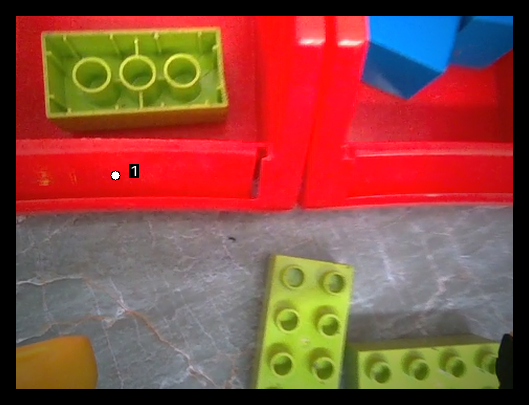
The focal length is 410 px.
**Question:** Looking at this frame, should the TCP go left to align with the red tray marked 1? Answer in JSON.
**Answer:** {"answer": true}

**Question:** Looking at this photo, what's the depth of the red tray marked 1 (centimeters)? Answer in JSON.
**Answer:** {"answer_cm": 13.2}

